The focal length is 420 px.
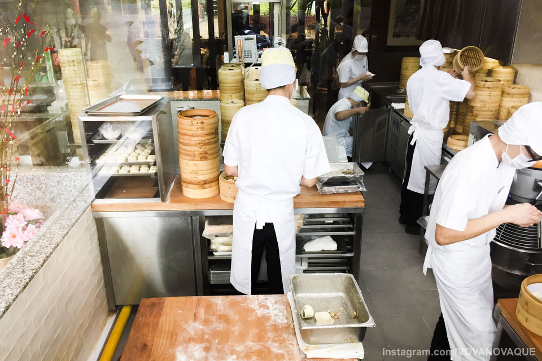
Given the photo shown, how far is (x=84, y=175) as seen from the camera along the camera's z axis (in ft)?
8.62

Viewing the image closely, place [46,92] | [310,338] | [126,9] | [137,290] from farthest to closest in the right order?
[126,9] > [137,290] > [46,92] > [310,338]

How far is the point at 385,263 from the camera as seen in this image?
354cm

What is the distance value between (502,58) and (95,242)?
10.8ft

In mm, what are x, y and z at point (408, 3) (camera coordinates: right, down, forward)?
(1853, -2393, 5676)

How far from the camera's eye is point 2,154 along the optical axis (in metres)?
1.95

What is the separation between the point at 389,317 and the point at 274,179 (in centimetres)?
142

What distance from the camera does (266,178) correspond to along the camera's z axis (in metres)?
2.19

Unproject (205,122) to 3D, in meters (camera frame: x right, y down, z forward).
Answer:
(-0.39, -0.35, 2.50)

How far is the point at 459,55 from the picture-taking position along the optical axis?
3875 mm

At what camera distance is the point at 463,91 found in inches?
139

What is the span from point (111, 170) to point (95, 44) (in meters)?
1.14

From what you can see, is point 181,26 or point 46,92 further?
point 181,26

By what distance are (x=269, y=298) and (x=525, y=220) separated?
1180mm

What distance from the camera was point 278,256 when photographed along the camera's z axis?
2424 millimetres

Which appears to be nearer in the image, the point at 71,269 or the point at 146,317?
the point at 146,317

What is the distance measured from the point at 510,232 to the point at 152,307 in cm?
210

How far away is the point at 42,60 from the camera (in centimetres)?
234

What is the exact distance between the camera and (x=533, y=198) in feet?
8.13

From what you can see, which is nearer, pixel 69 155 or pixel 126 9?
pixel 69 155

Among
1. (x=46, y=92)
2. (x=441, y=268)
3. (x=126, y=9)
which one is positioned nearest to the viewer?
(x=441, y=268)

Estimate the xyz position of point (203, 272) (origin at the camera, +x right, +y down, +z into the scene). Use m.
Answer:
(-0.45, 0.62, 2.81)

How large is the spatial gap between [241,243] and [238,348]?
828 mm
